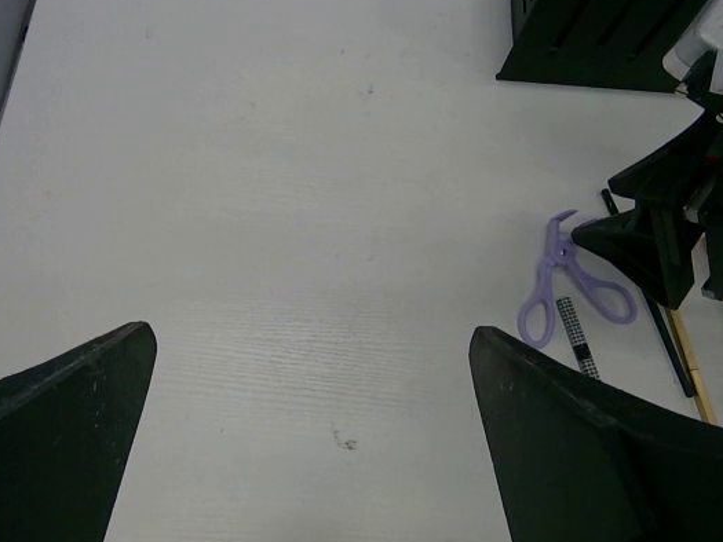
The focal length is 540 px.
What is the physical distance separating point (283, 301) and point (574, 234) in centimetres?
21.3

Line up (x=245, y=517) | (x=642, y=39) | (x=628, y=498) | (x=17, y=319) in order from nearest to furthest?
(x=628, y=498), (x=245, y=517), (x=17, y=319), (x=642, y=39)

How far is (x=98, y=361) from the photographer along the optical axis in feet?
0.368

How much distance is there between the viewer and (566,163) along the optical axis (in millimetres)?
434

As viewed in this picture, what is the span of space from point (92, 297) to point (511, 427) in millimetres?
336

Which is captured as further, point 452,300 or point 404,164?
point 404,164

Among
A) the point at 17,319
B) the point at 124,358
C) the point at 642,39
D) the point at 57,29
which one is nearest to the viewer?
the point at 124,358

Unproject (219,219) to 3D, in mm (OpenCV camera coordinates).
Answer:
(-106, -38, 396)

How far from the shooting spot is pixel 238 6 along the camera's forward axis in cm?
45.5

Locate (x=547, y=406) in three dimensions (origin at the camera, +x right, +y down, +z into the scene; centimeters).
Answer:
(3.4, 2.5, 10.0)

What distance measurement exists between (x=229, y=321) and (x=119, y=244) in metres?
0.101

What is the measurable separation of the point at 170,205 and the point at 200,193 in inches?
0.95

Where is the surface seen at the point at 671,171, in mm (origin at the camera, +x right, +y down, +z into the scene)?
(147, -47, 261)

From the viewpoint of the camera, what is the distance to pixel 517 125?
44.1cm

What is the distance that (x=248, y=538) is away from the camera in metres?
0.333

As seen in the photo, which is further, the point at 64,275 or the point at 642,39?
the point at 642,39

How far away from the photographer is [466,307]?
15.40 inches

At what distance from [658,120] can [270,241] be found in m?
0.333

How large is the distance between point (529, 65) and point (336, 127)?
0.161 m

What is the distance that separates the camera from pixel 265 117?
425 mm

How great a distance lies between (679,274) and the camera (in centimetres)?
29.7

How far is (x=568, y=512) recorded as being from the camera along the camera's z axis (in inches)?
3.59

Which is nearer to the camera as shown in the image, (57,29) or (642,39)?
(642,39)
